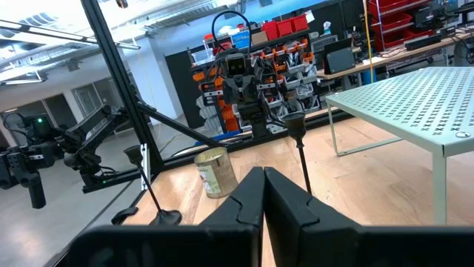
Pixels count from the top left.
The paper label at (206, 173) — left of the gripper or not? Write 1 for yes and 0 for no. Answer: 1
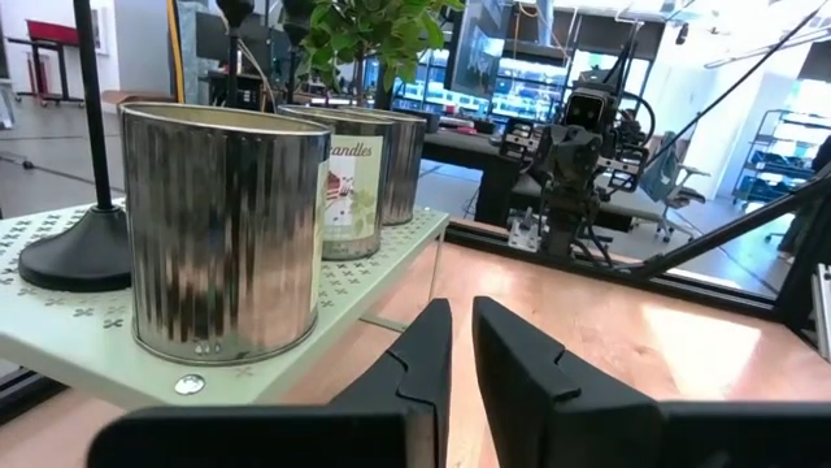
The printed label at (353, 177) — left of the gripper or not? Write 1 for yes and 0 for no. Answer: 1
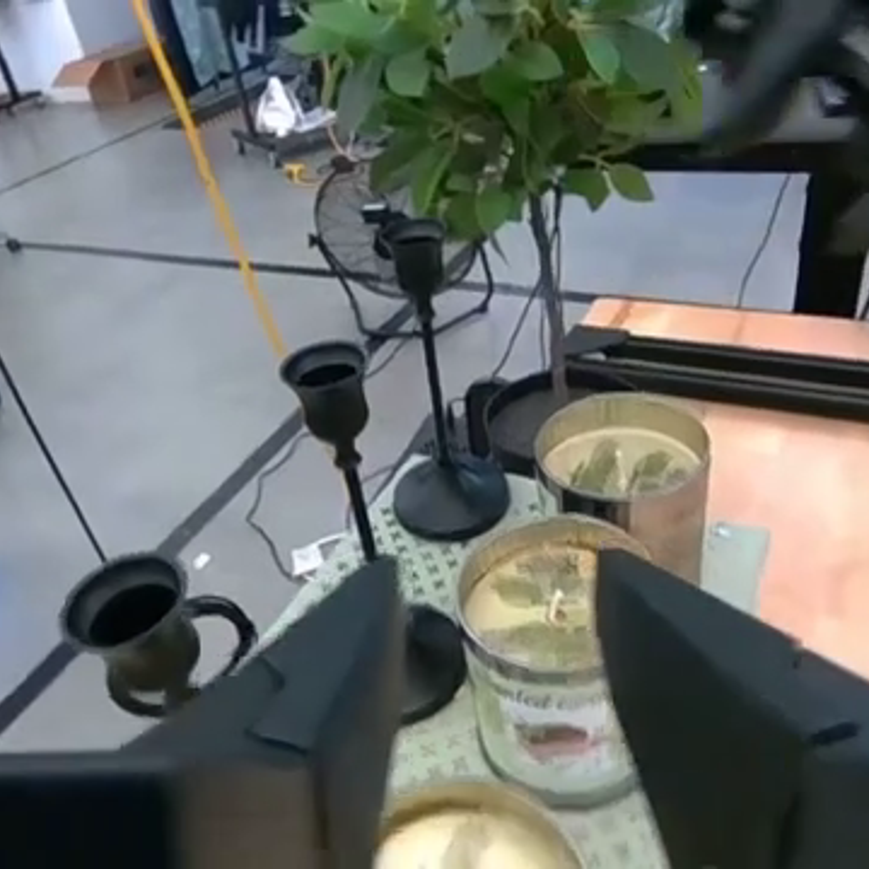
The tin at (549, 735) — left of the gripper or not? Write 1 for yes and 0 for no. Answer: 0
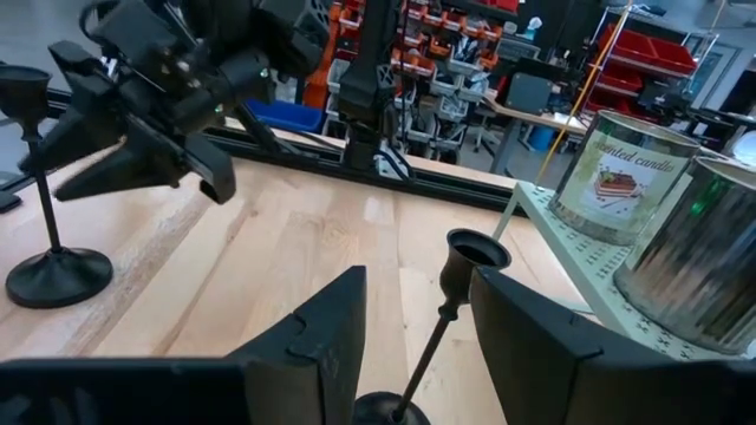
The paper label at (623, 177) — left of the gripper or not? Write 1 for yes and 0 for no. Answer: 0
